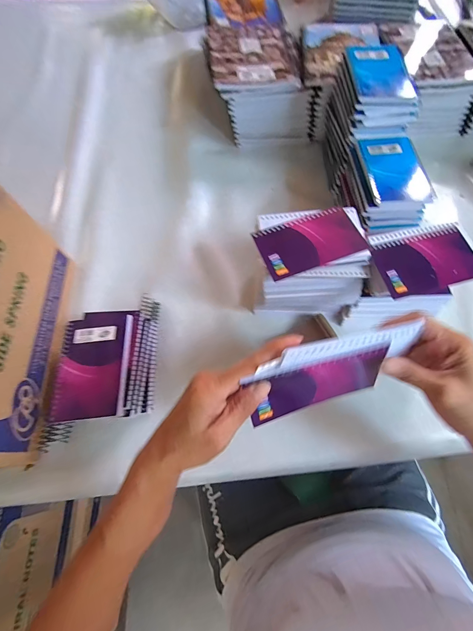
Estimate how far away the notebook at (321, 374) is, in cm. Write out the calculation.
Endpoints: (241, 386), (424, 323)
True span ≈ 17.7 cm
Apparent span = sqrt((424 - 241)^2 + (386 - 323)^2) = 194 px
Focal length ≈ 290 px
Depth = focal length * true span / apparent span = 290 * 17.7 / 194 = 26.5 cm
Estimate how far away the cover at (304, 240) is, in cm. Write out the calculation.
Endpoints: (261, 257), (364, 233)
True span ≈ 13.2 cm
Apparent span = sqrt((364 - 261)^2 + (257 - 233)^2) = 106 px
Depth = focal length * true span / apparent span = 290 * 13.2 / 106 = 36.1 cm
